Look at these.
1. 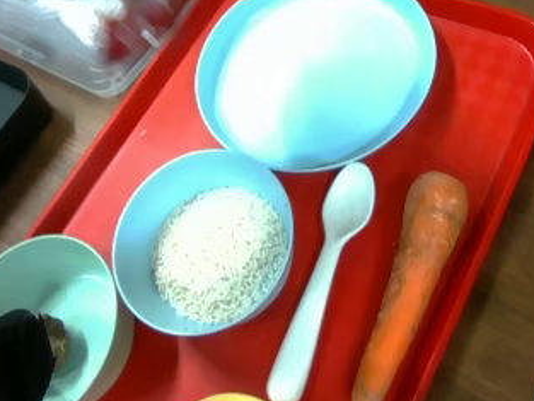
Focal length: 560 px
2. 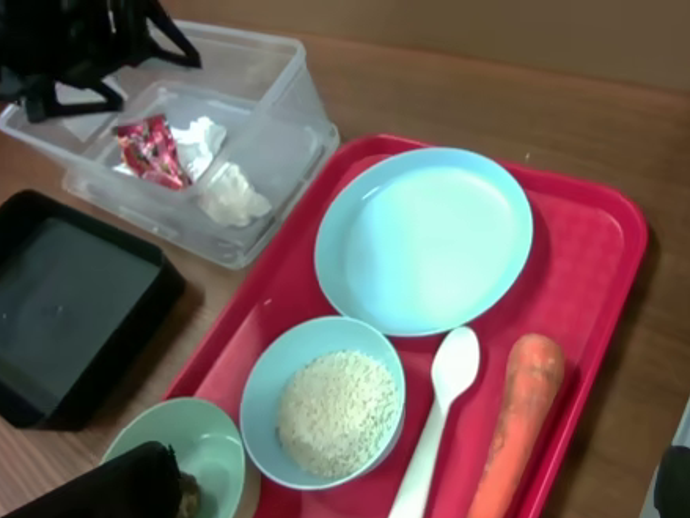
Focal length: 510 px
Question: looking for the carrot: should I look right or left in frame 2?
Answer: Right.

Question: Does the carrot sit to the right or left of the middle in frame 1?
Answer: Right.

